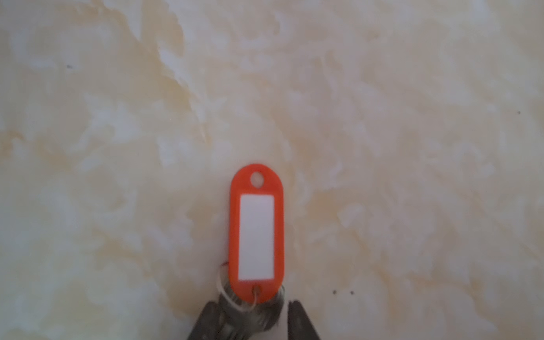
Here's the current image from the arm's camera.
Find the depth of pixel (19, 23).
approx. 8.9 cm
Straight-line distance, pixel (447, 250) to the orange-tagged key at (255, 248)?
approx. 9.0 cm
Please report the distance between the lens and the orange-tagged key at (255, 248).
approx. 10.1 cm
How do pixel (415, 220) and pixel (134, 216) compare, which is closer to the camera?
pixel (134, 216)
